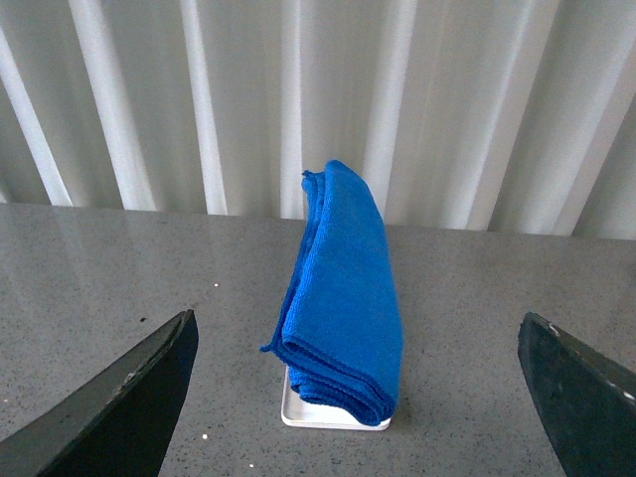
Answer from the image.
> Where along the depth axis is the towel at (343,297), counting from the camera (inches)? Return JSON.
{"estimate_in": 12.6}
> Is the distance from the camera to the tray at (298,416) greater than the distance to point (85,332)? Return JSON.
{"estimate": false}
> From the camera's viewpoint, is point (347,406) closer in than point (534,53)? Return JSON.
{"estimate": true}
